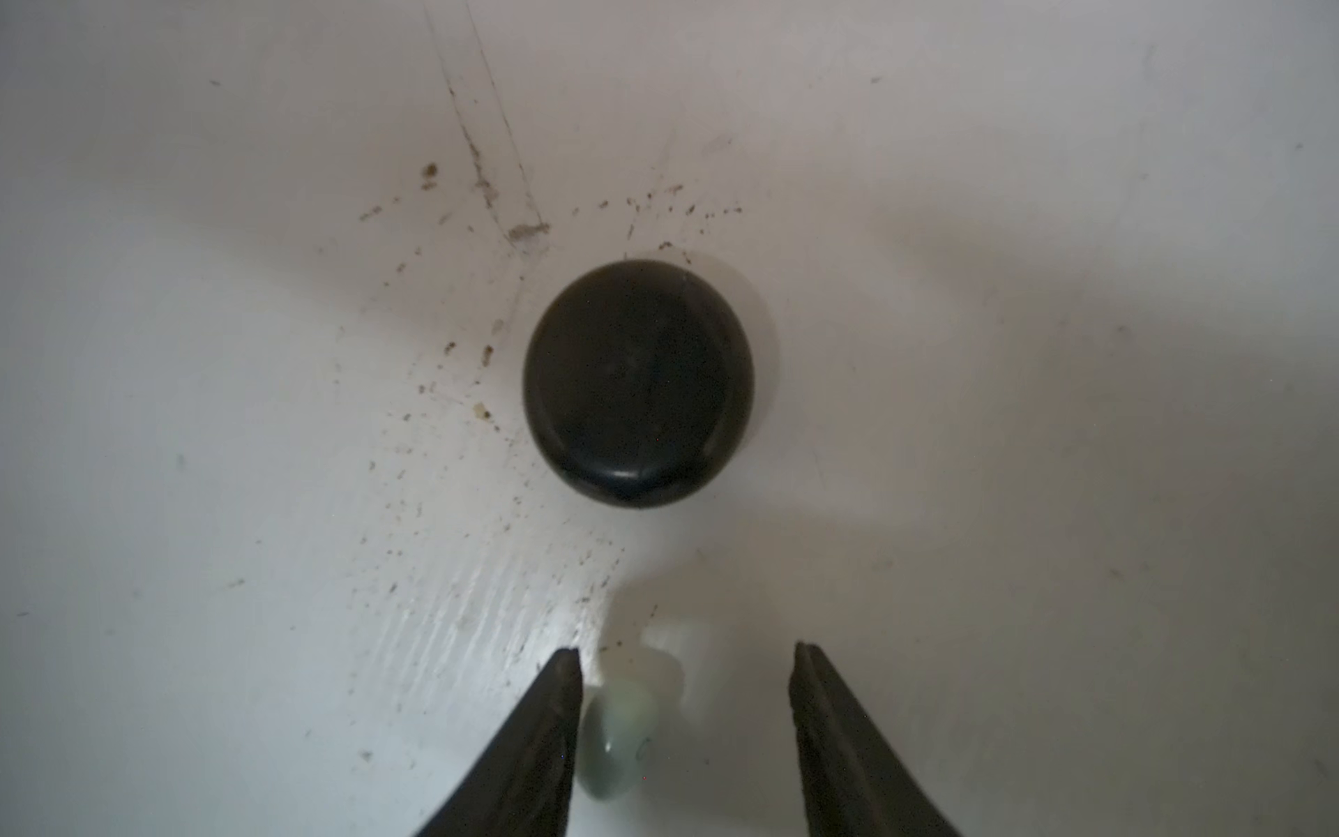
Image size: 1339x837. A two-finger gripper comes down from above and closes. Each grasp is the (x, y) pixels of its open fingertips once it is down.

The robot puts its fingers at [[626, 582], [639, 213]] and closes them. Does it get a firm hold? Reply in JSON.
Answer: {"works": true}

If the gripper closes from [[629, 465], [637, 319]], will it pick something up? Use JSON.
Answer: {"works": false, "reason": "too_narrow"}

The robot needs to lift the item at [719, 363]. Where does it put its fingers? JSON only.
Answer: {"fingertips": [[558, 530], [731, 252]]}

